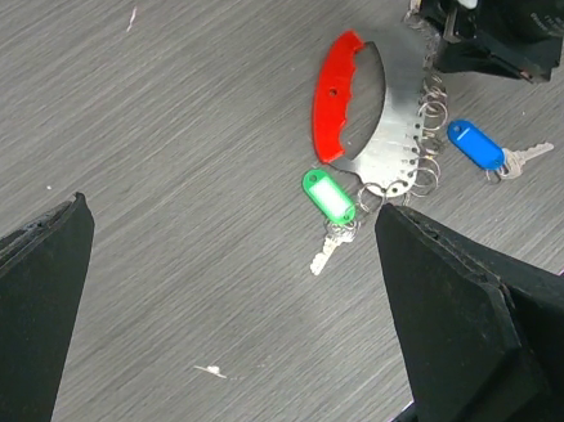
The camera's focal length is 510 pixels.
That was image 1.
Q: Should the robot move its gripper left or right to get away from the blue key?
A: Left.
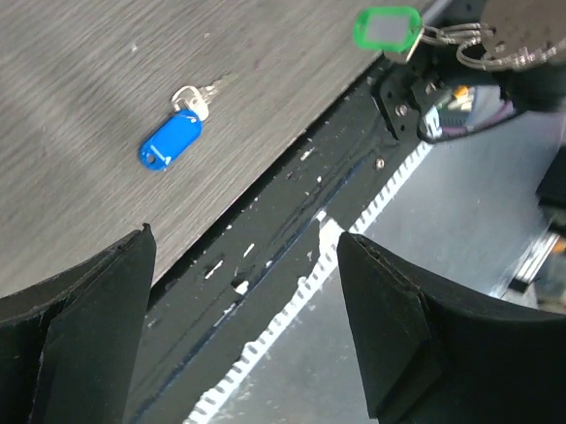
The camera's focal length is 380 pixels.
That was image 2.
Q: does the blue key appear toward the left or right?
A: Left.
